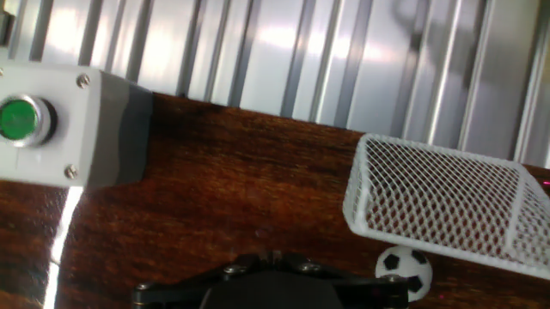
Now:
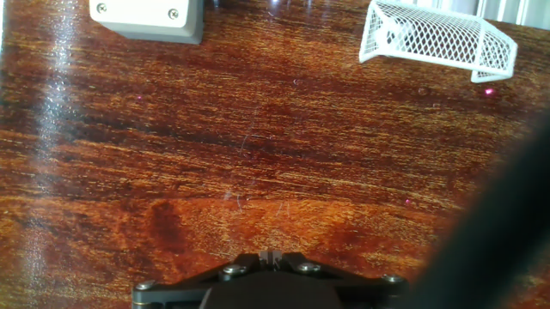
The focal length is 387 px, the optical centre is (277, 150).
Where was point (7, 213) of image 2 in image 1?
out of view
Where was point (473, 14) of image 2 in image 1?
[507, 157]
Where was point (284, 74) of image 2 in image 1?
[244, 223]
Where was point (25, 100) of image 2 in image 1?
out of view
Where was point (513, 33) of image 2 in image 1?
out of view
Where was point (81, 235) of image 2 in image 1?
out of view
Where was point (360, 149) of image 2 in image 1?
out of view
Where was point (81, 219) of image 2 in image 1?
out of view
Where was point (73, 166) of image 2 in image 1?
out of view
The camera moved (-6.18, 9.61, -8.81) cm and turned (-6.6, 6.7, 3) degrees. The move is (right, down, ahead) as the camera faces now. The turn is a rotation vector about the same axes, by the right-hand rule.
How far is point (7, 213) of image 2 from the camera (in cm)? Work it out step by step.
Same point in image 1: out of view, so can't triangulate
Depth ~ 37.3 cm
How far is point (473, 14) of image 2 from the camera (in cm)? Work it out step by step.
Same point in image 1: (507, 157)
Lens distortion: small
With the camera's turn undone = (507, 157) rotated by (6.6, -6.7, -3) degrees = (450, 103)
Parallax in y = 103 - 14 = 89 px
Pixels from centre = 103 - 150 = -47 px
Depth = (focal length * move down - pixels from centre * move ahead) / parallax = (387 * 9.61 - (-47) * (-8.81)) / 89 = (3719.07 - 414.07) / 89 = 3305 / 89 = 37.1 cm
